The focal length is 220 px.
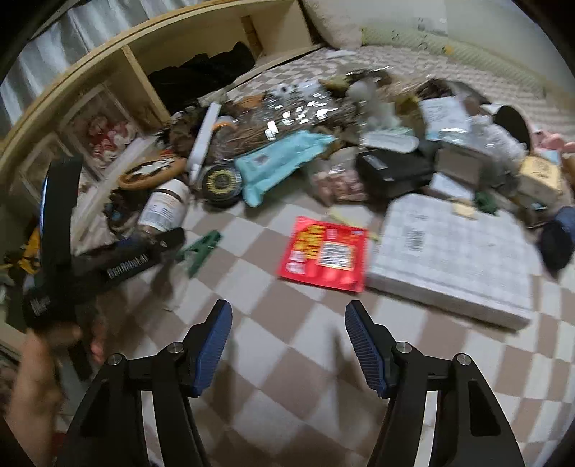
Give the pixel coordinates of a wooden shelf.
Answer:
(151,54)

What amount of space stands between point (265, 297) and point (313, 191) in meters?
0.12

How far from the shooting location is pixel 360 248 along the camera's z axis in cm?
17.7

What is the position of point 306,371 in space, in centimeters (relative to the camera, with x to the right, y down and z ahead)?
(1.2, 8.3, 13.1)

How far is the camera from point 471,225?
147 mm

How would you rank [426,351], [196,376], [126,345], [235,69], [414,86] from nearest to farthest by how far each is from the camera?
[196,376] < [426,351] < [126,345] < [414,86] < [235,69]

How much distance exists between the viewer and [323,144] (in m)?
0.20

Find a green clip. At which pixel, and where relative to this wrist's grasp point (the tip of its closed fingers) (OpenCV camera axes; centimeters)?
(199, 250), offset (-8.5, -3.4, 6.9)

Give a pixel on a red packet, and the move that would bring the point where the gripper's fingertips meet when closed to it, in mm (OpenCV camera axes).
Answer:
(325, 253), offset (28, -31, 47)

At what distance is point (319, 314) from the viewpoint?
153mm

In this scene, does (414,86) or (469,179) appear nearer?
(469,179)

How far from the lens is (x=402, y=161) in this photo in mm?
184

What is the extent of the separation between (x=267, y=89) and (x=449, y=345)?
57.0 centimetres

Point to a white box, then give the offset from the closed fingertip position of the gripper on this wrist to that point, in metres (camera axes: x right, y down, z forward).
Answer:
(453, 259), offset (0.123, -0.027, 0.006)

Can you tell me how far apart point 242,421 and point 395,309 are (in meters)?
0.14

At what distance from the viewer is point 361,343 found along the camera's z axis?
0.277 ft

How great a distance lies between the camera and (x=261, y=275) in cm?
18.0

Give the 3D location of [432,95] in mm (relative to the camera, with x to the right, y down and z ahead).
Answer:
(221, -233, 228)

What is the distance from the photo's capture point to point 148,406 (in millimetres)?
127

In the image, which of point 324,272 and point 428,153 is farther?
point 428,153

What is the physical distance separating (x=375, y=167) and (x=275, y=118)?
132mm
